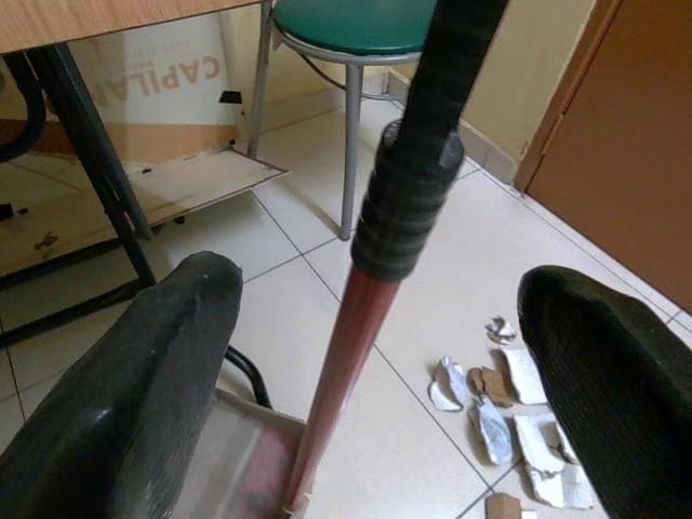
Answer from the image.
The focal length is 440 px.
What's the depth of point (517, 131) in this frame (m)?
1.082
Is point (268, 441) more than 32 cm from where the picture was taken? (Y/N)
Y.
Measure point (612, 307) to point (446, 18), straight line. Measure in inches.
2.3
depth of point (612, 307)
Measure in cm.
7.4
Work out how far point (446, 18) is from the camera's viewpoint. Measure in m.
0.077
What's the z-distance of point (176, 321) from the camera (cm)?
6.9
